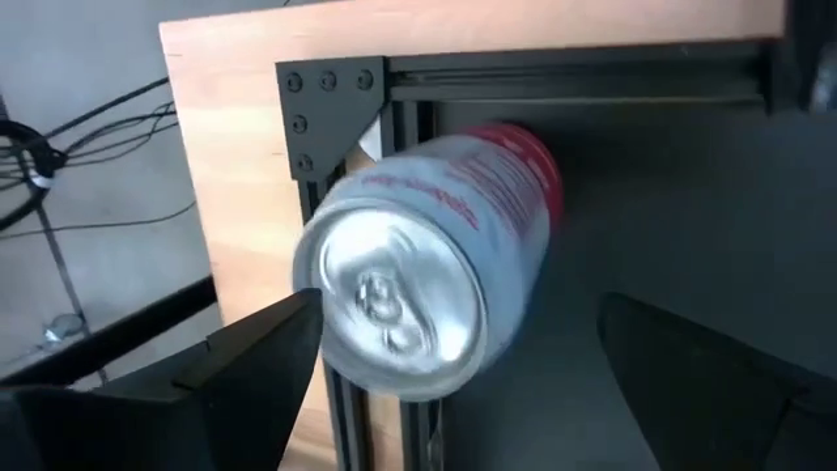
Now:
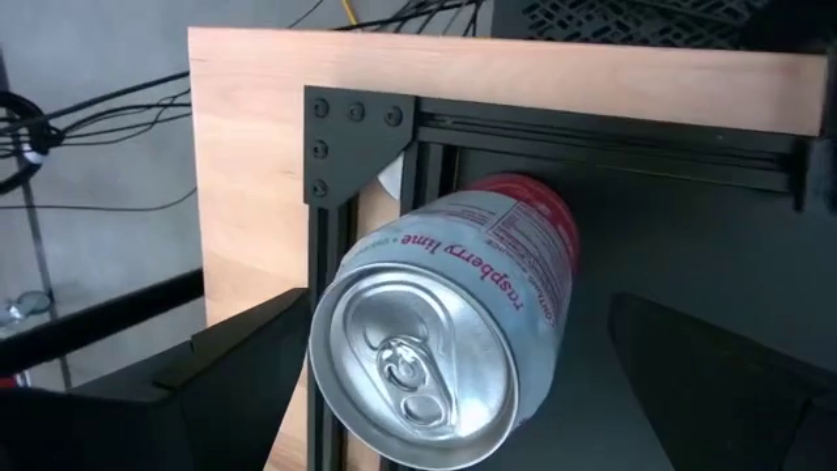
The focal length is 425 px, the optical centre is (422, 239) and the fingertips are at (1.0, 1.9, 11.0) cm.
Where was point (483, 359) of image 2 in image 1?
[450, 283]
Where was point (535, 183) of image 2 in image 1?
[513, 128]
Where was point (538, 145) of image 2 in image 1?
[509, 88]
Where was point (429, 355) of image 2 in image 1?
[402, 287]
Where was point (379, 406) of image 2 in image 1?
[367, 343]
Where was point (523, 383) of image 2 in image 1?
[490, 299]
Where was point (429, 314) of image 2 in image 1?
[395, 246]
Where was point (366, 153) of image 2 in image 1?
[344, 120]
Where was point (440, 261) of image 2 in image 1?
[397, 192]
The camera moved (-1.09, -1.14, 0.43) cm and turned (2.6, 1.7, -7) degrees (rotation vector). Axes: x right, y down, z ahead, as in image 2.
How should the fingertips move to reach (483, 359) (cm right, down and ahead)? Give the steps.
Match in image 1: (450, 283)
Lens distortion: small
Without the rotation = (450, 283) rotated by (-2.6, -1.7, 7) degrees = (431, 305)
Parallax in y = 305 - 359 = -54 px
Pixels from centre = 305 - 239 = 66 px
Depth = (focal length * move down - pixels from centre * move ahead) / parallax = (425 * (-1.14) - 66 * 0.43) / (-54) = (-484.5 - 28.38) / (-54) = -512.88 / (-54) = 9.5 cm
Right of the camera = (x - centre x) * depth / focal length = (483 - 422) * 9.5 / 425 = 1.4 cm
Down from the camera = (y - centre y) * depth / focal length = (359 - 239) * 9.5 / 425 = 2.7 cm
Offset = (right, down, depth) - fingertips = (1.4, 2.7, 9.5) - (1.0, 1.9, 11.0) = (0.4, 0.8, -1.5) cm
Between the fingers? yes
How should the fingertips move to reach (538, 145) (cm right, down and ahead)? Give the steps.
Match in image 1: (509, 88)
Lens distortion: small
Without the rotation = (509, 88) rotated by (-2.6, -1.7, 7) degrees = (511, 121)
Parallax in x = 511 - 538 = -27 px
Pixels from centre = 511 - 422 = 89 px
Depth = (focal length * move right - pixels from centre * move ahead) / parallax = (425 * (-1.09) - 89 * 0.43) / (-27) = (-463.25 - 38.27) / (-27) = -501.52 / (-27) = 18.6 cm
Right of the camera = (x - centre x) * depth / focal length = (538 - 422) * 18.6 / 425 = 5.1 cm
Down from the camera = (y - centre y) * depth / focal length = (145 - 239) * 18.6 / 425 = -4.1 cm
Offset = (right, down, depth) - fingertips = (5.1, -4.1, 18.6) - (1.0, 1.9, 11.0) = (4.1, -6.0, 7.6) cm
Between the fingers? no
